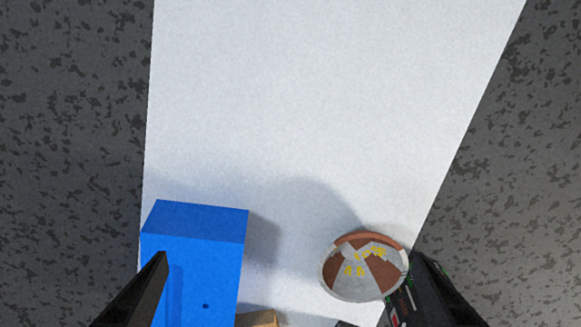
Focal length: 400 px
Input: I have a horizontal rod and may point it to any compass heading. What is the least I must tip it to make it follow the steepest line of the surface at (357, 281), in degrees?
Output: 55°
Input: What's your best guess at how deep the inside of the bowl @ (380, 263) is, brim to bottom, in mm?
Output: 32 mm
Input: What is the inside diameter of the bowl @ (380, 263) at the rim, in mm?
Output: 76 mm
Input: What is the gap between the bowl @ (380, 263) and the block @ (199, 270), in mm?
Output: 70 mm
